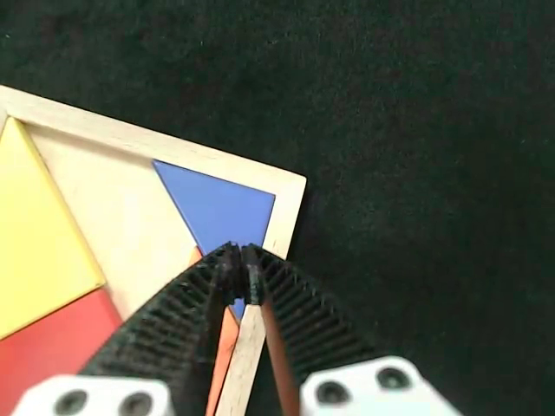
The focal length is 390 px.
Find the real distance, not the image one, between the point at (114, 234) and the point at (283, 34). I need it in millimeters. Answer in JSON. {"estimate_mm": 109}
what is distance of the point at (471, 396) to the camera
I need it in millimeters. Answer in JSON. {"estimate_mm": 160}
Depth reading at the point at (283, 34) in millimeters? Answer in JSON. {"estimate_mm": 171}
